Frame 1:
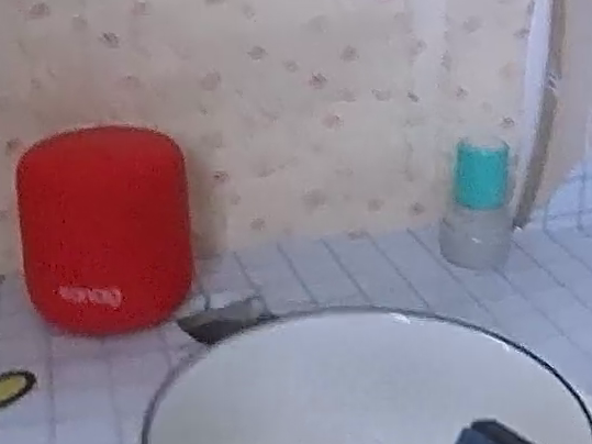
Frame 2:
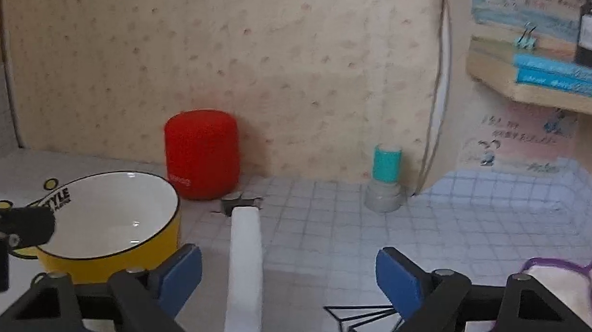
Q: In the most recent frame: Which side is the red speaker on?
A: Left
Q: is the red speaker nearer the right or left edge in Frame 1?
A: Left
